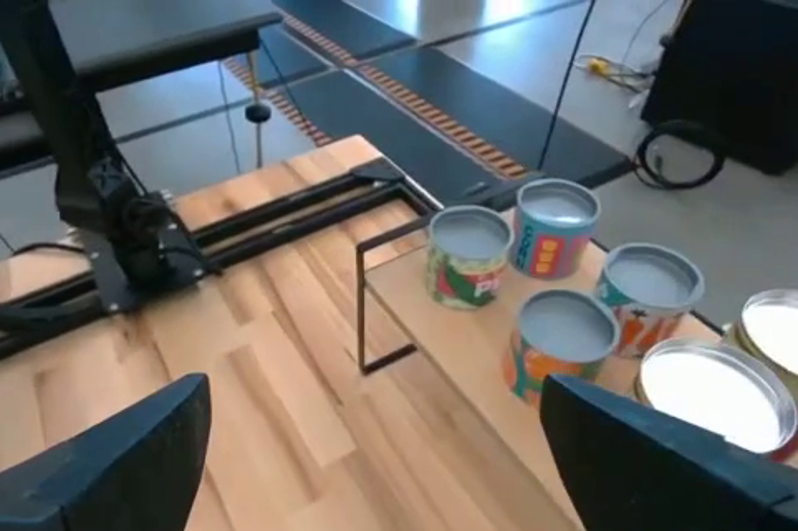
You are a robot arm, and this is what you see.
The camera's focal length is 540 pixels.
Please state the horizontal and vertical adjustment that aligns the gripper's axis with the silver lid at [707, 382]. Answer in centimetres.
17.5 to the right, 7.7 down

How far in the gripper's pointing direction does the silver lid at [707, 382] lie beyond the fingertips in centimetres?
14.0

